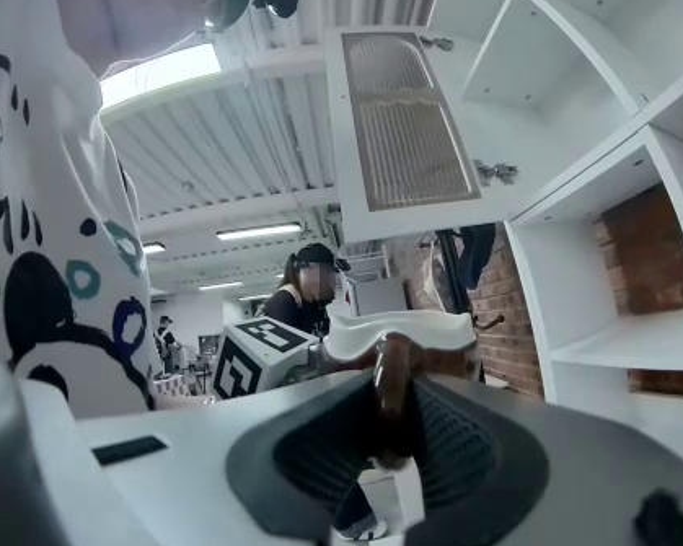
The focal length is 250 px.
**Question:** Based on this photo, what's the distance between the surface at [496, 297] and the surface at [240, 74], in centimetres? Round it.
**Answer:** 198 cm

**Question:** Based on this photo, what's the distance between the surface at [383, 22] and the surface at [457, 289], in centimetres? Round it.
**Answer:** 141 cm

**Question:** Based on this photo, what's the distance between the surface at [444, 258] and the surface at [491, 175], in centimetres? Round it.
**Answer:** 44 cm

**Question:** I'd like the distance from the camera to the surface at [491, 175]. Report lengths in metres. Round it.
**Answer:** 0.39 m

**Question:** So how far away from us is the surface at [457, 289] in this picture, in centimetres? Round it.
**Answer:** 76 cm

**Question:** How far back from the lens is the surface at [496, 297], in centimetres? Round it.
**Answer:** 95 cm

